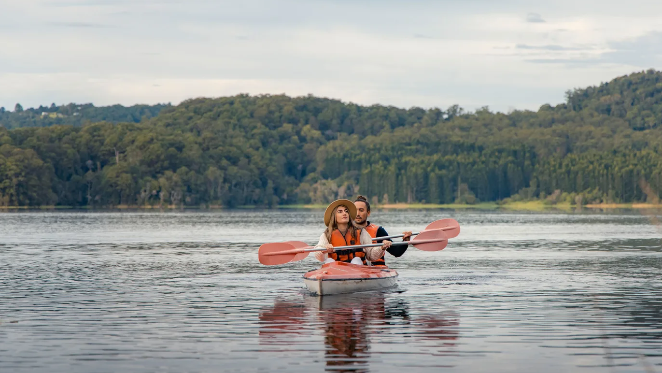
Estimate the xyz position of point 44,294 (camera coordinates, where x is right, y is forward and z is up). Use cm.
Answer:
(-588, 2024, -222)

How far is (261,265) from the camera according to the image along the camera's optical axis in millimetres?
28946

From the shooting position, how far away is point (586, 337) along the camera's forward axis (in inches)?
548

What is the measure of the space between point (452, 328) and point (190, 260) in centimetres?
1774

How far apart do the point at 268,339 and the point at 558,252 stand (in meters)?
23.1

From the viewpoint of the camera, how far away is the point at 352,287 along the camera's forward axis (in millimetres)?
19919

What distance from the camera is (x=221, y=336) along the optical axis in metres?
14.3

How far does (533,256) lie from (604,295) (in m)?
13.1

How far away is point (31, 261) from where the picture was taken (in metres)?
30.3

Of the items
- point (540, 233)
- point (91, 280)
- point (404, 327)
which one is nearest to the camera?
point (404, 327)

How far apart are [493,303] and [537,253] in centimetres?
1664

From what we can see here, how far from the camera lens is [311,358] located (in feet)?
40.4

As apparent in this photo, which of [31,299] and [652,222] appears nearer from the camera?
[652,222]

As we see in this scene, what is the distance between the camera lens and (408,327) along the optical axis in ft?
49.6

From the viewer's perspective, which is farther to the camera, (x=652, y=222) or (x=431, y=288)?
(x=431, y=288)

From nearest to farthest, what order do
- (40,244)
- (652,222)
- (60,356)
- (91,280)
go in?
1. (652,222)
2. (60,356)
3. (91,280)
4. (40,244)

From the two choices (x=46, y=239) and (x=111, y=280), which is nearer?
(x=111, y=280)

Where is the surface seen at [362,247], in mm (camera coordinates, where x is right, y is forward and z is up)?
(626, 19604, -1218)

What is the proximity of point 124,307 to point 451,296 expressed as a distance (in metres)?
6.49

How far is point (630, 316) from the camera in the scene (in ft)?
53.7

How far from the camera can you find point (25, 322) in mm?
15780

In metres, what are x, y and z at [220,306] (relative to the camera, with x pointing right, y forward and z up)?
(-2.06, 18.30, -2.22)

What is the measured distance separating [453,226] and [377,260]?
2.66 meters
